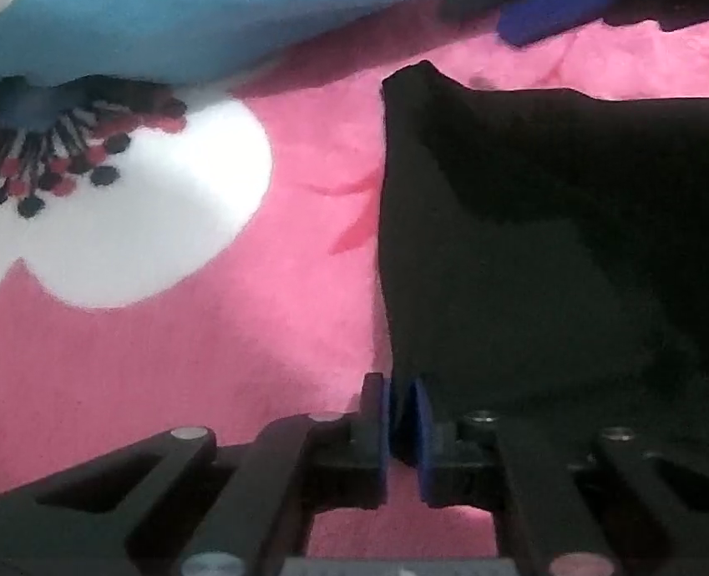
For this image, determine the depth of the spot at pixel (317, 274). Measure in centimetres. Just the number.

18.8

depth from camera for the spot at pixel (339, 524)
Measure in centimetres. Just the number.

14.1

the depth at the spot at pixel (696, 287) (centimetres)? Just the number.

19.3

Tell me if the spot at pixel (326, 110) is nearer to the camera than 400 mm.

yep

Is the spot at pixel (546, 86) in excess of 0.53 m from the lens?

nope

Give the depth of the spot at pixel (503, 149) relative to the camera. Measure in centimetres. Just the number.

22.0

